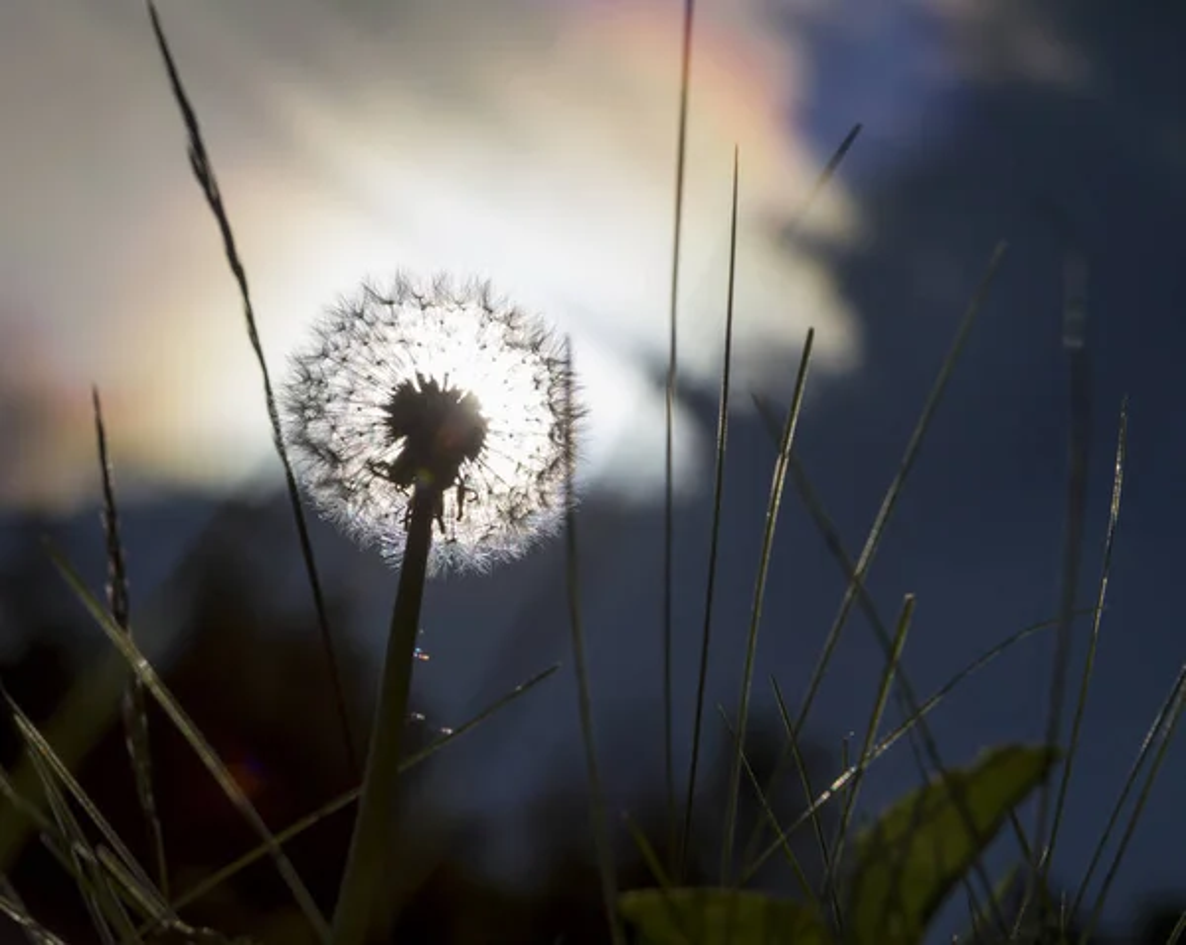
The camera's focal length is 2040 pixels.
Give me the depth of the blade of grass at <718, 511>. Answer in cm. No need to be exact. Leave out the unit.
31
